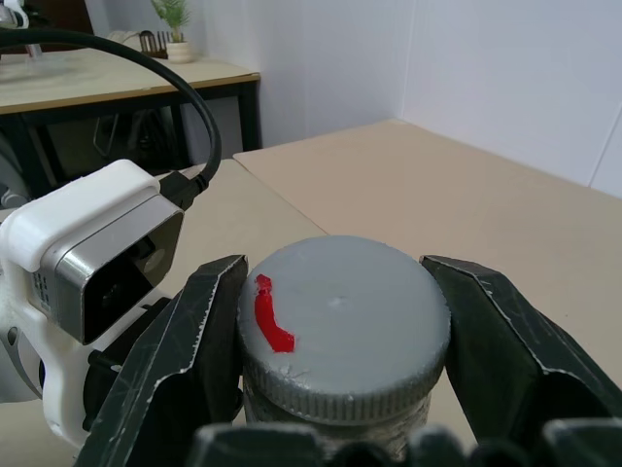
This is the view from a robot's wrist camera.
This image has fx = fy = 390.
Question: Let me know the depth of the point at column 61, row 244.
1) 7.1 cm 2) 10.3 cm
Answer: 2)

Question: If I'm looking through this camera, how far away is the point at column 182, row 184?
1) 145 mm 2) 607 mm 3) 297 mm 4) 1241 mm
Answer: 1)

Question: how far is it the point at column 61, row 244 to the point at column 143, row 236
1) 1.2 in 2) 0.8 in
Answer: 2)

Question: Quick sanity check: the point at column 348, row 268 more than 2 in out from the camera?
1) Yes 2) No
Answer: 1)

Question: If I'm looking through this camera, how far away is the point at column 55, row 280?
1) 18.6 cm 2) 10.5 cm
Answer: 2)

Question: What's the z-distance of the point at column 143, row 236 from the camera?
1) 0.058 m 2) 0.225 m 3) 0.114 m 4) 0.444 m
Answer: 3)

